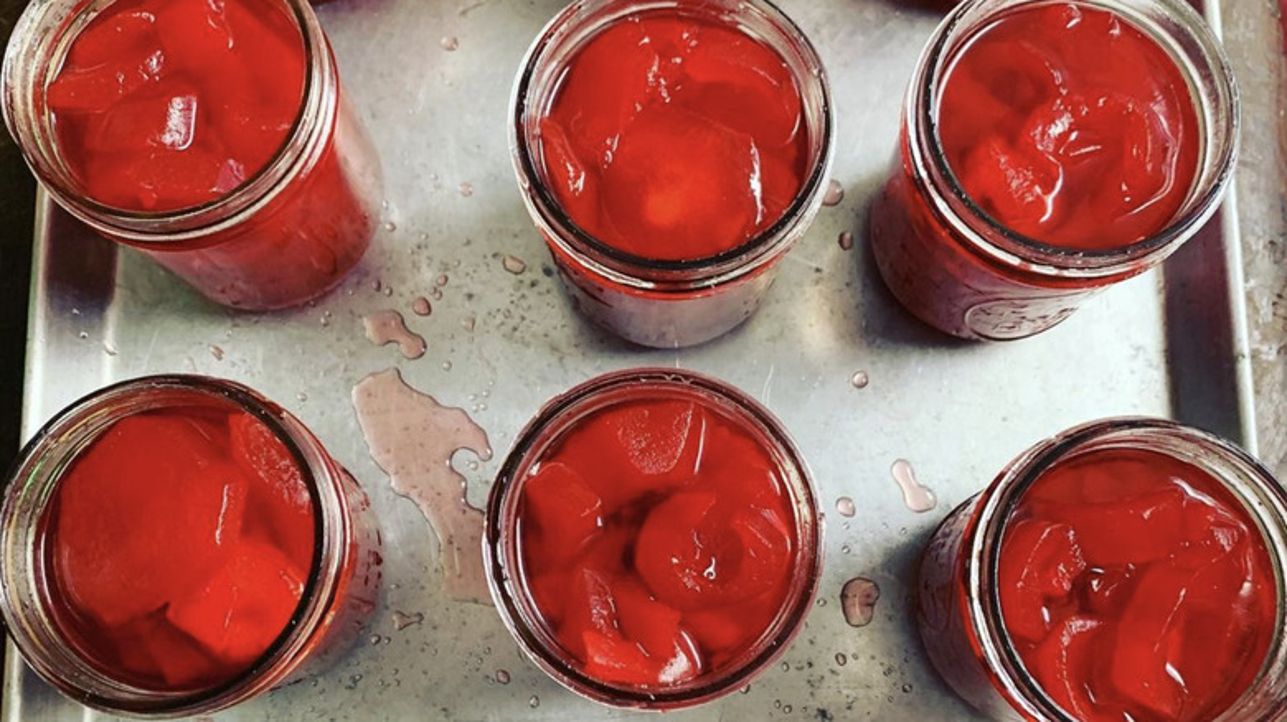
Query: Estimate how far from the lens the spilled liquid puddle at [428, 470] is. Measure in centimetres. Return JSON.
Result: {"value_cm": 49.1}
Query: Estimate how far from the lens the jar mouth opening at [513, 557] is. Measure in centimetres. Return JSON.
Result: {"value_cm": 43.2}
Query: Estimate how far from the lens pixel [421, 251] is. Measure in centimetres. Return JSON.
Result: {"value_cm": 50.2}
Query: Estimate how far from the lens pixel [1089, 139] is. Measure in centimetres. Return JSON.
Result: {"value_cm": 45.1}
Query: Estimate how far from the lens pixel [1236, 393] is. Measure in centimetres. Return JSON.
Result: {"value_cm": 49.3}
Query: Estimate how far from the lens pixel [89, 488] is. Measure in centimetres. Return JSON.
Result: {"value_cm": 43.2}
